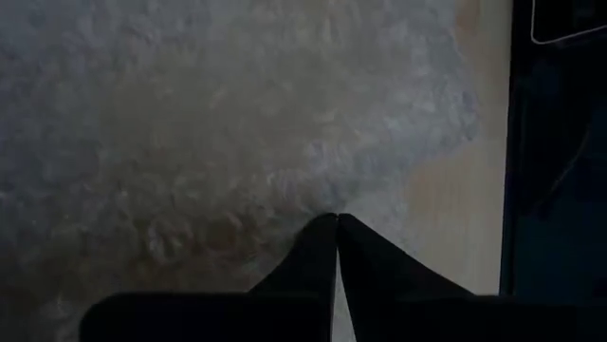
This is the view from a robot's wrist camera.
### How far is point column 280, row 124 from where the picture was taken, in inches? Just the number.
4.0

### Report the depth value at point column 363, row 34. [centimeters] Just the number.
12.0

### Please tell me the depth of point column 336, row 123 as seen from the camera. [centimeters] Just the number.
11.2

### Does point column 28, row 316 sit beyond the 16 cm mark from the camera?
nope

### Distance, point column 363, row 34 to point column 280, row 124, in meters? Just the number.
0.053

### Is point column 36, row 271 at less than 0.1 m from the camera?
yep

